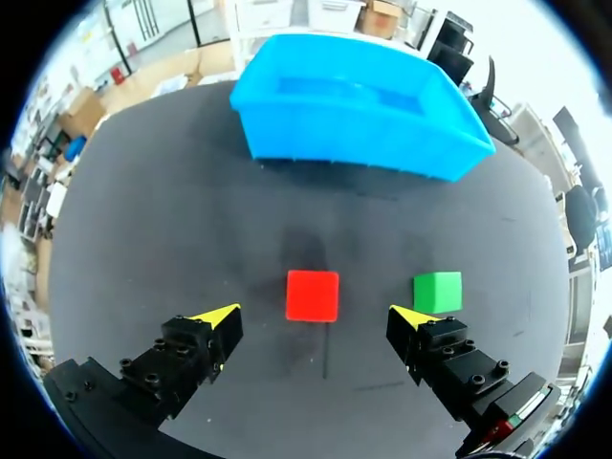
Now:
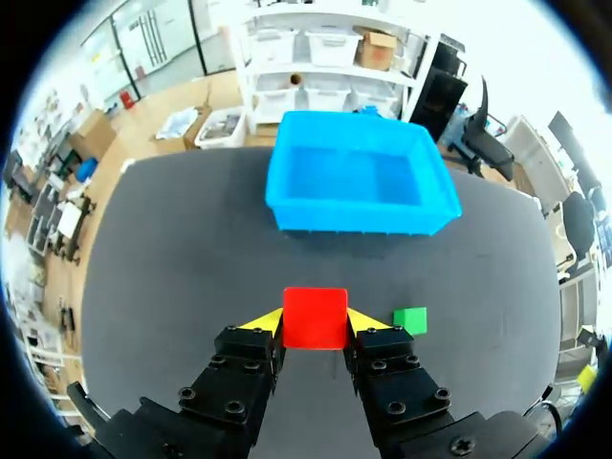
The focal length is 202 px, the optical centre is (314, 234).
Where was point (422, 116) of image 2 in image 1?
hidden
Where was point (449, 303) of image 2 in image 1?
[475, 269]
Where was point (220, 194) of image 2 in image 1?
[189, 128]
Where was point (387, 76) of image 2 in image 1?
[390, 45]
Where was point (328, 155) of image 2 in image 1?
[323, 86]
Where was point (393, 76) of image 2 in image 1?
[396, 45]
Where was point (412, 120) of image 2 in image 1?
hidden
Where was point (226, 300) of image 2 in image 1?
[178, 254]
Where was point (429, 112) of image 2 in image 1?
hidden
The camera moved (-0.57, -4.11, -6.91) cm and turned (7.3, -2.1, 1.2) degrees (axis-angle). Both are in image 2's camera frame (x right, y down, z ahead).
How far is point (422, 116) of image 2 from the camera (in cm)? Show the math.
In image 1: hidden, so can't triangulate
Depth by eye ≈ 121.3 cm
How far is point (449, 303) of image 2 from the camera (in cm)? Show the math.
In image 1: (475, 269)
Lens distortion: too large to triangulate
Depth by eye ≈ 22.2 cm
